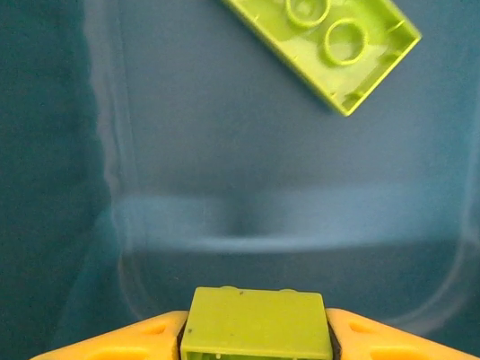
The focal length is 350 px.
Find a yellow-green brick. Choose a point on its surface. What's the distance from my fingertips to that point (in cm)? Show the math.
Where the fingertips would meet: at (254, 327), depth ≈ 9.4 cm
Yellow-green brick: at (253, 326), depth ≈ 7.7 cm
Ahead = object depth - fingertip depth = 7.7 - 9.4 = -1.7 cm
Right of the fingertips ≈ -0.1 cm
Down from the fingertips ≈ -0.6 cm
Distance = √(ahead² + right² + down²) = √((-1.7)² + (-0.1)² + (-0.6)²) = 1.8 cm
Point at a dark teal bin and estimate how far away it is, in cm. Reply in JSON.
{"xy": [192, 187], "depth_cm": 12.5}
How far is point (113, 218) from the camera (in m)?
0.12
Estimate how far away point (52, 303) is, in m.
0.09
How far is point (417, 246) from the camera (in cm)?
13.3
